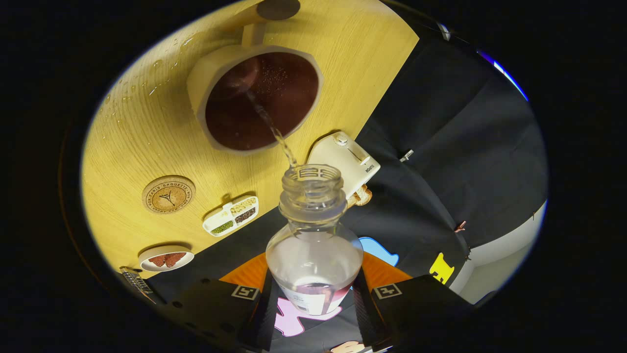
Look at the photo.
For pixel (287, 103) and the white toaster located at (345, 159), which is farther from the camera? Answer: The white toaster located at (345, 159)
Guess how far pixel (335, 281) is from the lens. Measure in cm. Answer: Approximately 7.7 cm
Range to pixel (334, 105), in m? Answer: Approximately 0.326 m
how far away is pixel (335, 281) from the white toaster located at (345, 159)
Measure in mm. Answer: Approximately 331 mm
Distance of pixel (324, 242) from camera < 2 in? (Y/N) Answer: N
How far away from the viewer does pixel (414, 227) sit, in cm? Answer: Approximately 78.9 cm
